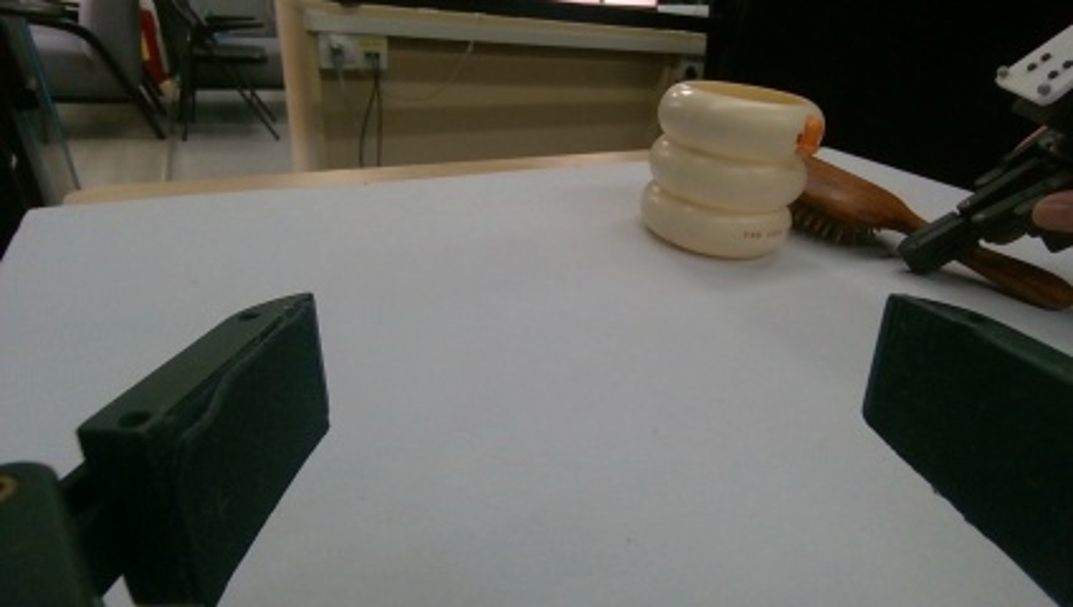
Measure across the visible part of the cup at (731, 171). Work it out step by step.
Physical size ≈ 9.7 cm
Endpoints: (652, 156), (803, 185)
Size in pixels = √((803 - 652)² + (185 - 156)²) = 154 px
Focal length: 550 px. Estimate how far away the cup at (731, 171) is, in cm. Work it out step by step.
Distance = focal length × physical size / size in pixels = 550 × 9.7 / 154 = 34.6 cm
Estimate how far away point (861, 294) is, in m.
0.339
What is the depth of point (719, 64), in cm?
153.7
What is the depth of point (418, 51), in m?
1.491
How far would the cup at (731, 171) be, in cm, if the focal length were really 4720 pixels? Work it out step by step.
Distance = focal length × physical size / size in pixels = 4720 × 9.7 / 154 = 297.3 cm
